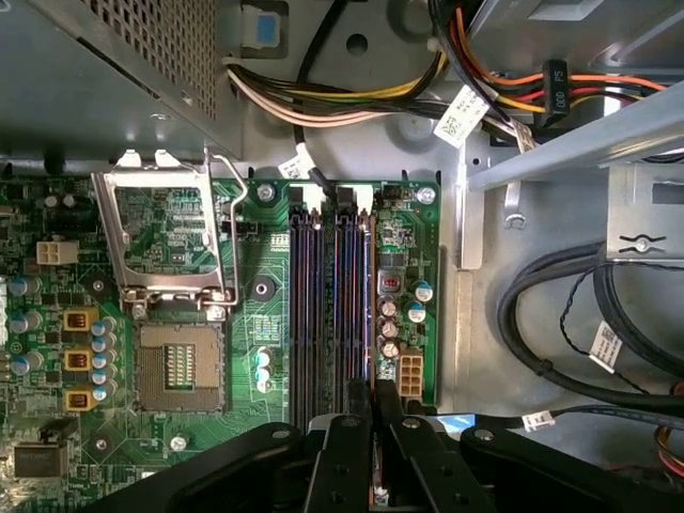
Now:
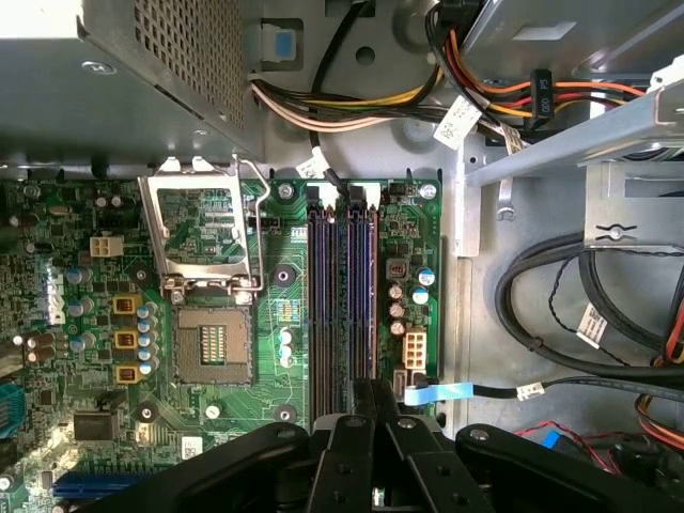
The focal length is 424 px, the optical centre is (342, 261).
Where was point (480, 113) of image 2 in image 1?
[487, 107]
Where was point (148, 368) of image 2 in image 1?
[103, 393]
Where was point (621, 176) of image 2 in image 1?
[648, 180]
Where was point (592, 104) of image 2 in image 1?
[608, 100]
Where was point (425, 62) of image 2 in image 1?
[425, 50]
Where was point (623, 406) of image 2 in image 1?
[640, 437]
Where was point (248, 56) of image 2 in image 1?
[225, 39]
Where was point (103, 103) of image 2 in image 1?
[16, 64]
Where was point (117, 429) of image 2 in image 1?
[65, 463]
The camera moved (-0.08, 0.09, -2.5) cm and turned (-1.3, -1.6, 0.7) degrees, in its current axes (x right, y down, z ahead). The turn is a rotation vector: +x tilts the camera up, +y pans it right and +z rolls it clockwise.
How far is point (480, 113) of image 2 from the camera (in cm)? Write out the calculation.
Same point in image 1: (487, 107)
Lens distortion: small
Without the rotation = (487, 107) rotated by (1.3, 1.6, -0.7) degrees = (500, 93)
Disparity in x = 500 − 480 = 20 px
Pixels from centre = 500 − 342 = 158 px
Depth = (focal length × move right − pixels from centre × move ahead) ÷ disparity = (424 × (-0.08) − 158 × (-2.5)) ÷ 20 = (-33.92 − (-395)) ÷ 20 = 361.08 ÷ 20 = 18.1 cm
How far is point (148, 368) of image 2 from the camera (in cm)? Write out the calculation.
Same point in image 1: (103, 393)
Lens distortion: small
Without the rotation = (103, 393) rotated by (1.3, 1.6, -0.7) degrees = (121, 383)
Disparity in x = 121 − 148 = -27 px
Pixels from centre = 121 − 342 = -221 px
Depth = (focal length × move right − pixels from centre × move ahead) ÷ disparity = (424 × (-0.08) − (-221) × (-2.5)) ÷ (-27) = (-33.92 − 552.5) ÷ (-27) = -586.42 ÷ (-27) = 21.7 cm
